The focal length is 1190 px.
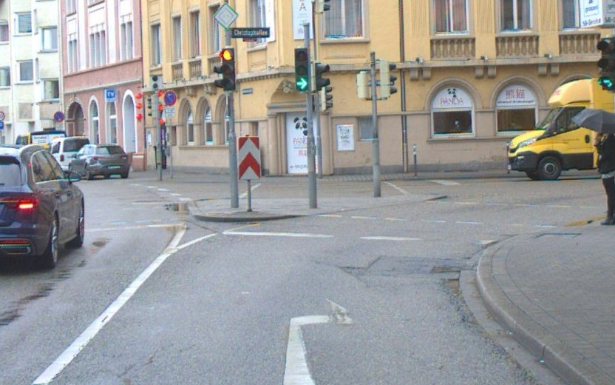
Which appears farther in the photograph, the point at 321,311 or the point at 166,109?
the point at 166,109

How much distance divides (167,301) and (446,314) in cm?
254

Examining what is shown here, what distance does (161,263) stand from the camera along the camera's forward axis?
46.1 feet

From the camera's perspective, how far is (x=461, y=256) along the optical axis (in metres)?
15.1

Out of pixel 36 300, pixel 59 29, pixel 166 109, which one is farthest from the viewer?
pixel 59 29

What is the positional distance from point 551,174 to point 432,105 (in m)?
9.02

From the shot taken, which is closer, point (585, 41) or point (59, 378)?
point (59, 378)

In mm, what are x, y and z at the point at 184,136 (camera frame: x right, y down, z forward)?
(-5482, -2362, 53140)

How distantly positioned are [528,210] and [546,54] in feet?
69.3

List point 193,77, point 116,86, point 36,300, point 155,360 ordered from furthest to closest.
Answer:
point 116,86, point 193,77, point 36,300, point 155,360

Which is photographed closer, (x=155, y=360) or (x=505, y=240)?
(x=155, y=360)

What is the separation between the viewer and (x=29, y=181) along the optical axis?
44.4 ft

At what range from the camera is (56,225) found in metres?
14.2

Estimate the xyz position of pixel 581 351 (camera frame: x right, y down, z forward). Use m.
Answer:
(1.75, 0.97, 7.72)

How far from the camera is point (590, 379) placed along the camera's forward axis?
7.26 metres

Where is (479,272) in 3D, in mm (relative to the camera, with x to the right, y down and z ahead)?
(1888, 839, 13175)

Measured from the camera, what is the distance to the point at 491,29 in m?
42.5

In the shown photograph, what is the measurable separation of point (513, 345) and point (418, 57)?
34.4 meters

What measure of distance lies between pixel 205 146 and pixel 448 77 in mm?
12265

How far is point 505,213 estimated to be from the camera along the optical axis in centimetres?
2198

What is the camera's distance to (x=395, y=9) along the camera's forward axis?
42.6 metres

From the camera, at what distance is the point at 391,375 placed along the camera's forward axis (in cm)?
755

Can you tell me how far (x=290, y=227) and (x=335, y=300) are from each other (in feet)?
27.8
